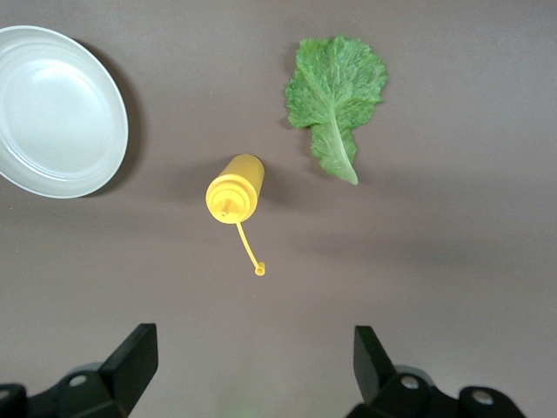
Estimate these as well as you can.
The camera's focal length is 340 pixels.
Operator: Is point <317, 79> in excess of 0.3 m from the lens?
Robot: yes
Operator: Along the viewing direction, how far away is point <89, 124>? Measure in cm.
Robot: 42.1 cm
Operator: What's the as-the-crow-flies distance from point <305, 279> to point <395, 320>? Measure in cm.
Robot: 15.7 cm
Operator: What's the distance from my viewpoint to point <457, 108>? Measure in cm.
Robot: 41.4 cm
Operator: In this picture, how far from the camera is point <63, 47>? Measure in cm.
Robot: 38.4 cm
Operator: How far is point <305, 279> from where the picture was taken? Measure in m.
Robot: 0.494 m
